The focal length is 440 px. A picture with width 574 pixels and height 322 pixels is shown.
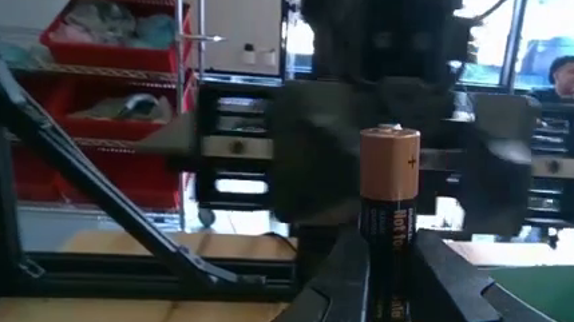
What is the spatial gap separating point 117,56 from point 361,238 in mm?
2228

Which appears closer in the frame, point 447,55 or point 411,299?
point 411,299

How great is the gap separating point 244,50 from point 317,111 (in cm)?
269.7

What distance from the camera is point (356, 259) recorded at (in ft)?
0.277

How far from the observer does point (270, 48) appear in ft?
9.123

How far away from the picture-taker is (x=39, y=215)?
215.0 cm

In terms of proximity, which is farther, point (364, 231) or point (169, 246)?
point (169, 246)

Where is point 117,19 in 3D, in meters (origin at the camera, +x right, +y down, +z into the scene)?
(-0.808, -0.684, 2.240)

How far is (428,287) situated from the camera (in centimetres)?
7.0

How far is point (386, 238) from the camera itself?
0.305 feet

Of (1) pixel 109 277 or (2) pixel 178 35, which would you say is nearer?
(1) pixel 109 277

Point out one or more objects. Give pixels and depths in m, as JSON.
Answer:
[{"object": "battery", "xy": [390, 189], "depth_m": 0.092}]

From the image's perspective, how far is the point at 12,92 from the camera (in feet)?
1.580

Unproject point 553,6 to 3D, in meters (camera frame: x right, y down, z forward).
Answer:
(2.056, -1.207, 3.126)

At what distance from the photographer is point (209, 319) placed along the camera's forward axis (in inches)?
19.51

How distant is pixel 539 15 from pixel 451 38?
12.036ft

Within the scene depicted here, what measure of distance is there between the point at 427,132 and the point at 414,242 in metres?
0.107

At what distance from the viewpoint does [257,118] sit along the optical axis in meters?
0.200
